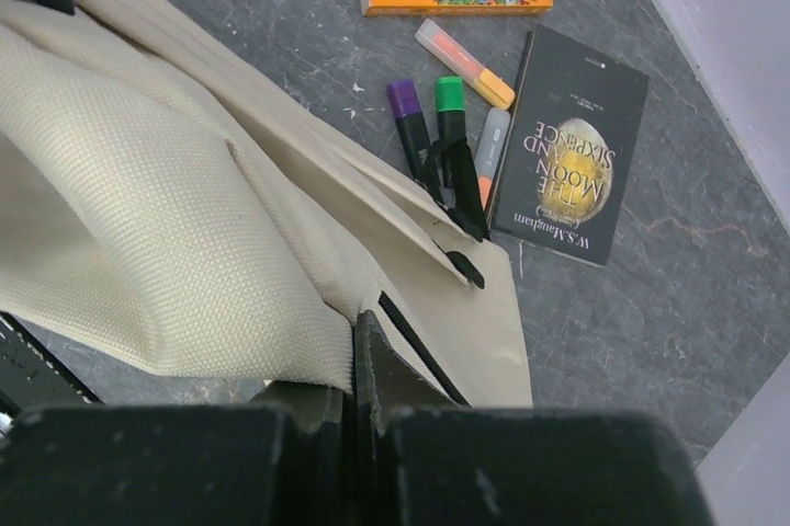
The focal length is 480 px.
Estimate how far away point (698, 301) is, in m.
0.569
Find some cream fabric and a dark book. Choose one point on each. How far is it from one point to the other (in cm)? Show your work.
Cream fabric: pixel (157, 214), depth ≈ 8.9 cm
Dark book: pixel (559, 189), depth ≈ 48.8 cm
Gap across the image ≈ 25.5 cm
Depth gap = 48.8 − 8.9 = 39.9 cm
Distance = √(gap across the image² + depth gap²) = √(25.5² + 39.9²) = 47.4 cm
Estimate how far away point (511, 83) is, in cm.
48.9
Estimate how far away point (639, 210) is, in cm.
54.0
